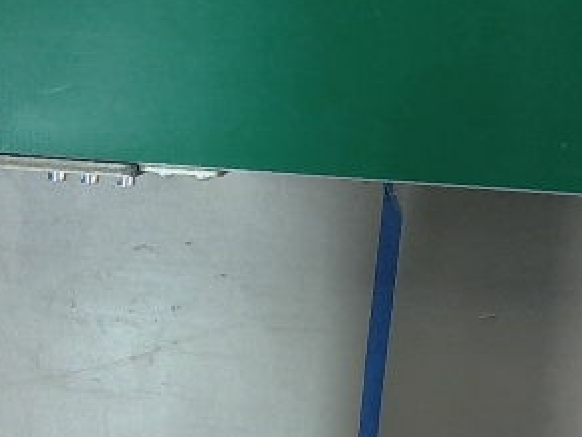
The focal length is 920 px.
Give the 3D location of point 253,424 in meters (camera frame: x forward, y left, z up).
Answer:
(0.458, 0.019, -0.103)

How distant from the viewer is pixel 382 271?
1.459 feet

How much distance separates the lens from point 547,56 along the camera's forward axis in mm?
359

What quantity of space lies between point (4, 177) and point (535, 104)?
249mm

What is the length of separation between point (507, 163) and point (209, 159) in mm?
118

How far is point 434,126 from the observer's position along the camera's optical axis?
0.364 metres

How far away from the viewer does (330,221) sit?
0.442 metres

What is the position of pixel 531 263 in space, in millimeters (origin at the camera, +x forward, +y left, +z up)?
(441, -116, -22)

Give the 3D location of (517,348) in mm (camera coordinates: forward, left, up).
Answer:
(447, -111, -64)

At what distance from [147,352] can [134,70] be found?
15.3cm

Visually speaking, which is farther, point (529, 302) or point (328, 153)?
point (529, 302)

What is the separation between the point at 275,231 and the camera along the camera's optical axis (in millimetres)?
444

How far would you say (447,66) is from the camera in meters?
0.361

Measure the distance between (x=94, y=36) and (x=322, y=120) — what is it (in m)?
0.095

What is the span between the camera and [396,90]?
0.363 m

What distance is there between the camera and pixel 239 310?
45.0cm

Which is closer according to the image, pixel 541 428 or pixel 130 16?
pixel 130 16

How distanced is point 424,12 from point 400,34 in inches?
0.48

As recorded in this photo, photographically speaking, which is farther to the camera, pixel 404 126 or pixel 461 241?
pixel 461 241

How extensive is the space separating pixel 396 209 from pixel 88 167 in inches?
5.88

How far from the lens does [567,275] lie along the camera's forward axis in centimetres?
44.1
